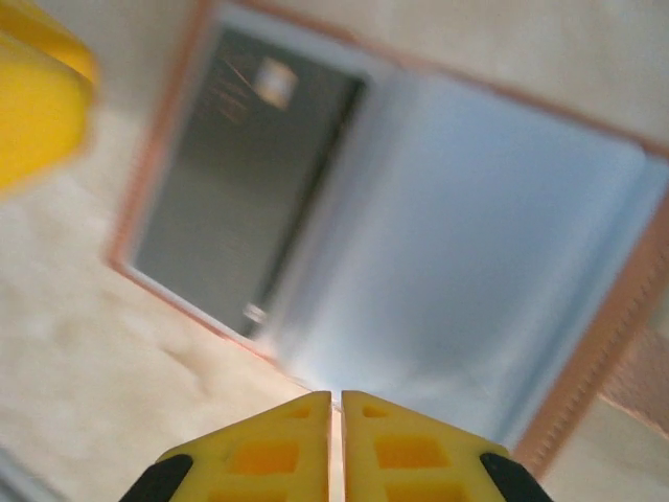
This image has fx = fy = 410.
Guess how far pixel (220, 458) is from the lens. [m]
It's 0.063 m away.

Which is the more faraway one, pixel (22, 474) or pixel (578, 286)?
Pixel (22, 474) is deeper.

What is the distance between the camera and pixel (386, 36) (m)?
The camera is 0.122 m from pixel (386, 36).

